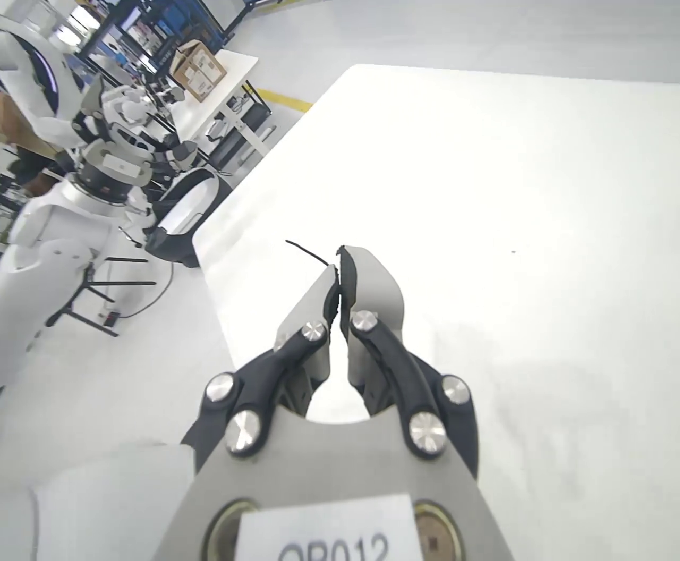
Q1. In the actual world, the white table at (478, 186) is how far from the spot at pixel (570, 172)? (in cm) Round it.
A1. 8

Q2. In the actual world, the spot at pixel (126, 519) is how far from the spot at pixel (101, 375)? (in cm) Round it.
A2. 241

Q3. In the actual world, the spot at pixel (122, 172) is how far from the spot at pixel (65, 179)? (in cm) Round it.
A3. 7

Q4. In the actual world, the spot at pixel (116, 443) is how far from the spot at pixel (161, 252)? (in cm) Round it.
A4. 125

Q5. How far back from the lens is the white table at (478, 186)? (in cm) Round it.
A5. 29

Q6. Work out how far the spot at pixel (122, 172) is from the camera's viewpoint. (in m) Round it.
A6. 0.34

